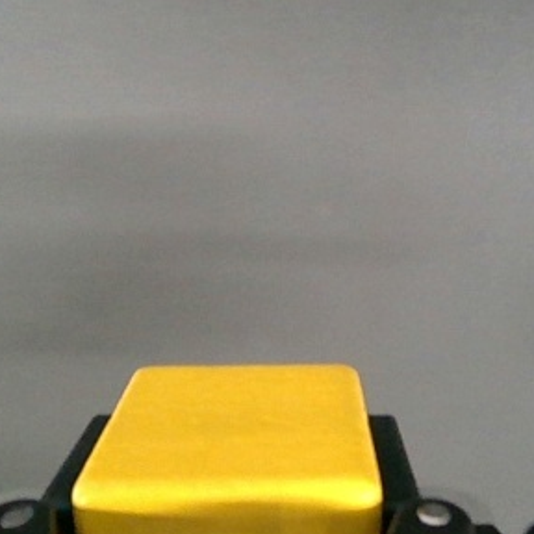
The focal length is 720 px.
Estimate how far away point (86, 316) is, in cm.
39.1
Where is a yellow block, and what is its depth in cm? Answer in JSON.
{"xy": [227, 494], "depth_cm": 10.8}
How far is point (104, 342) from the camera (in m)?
0.39
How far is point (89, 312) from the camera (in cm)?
39.1
